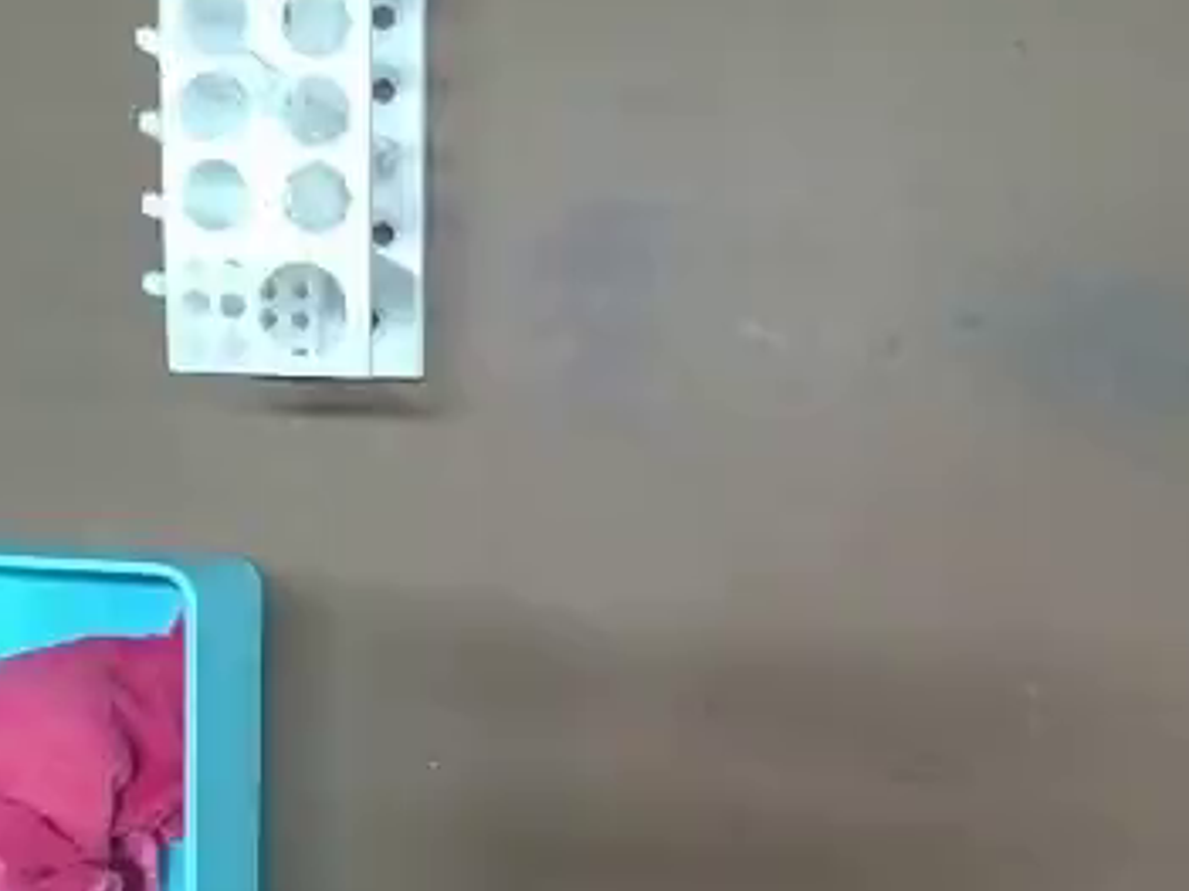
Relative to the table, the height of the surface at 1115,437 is zero inches.
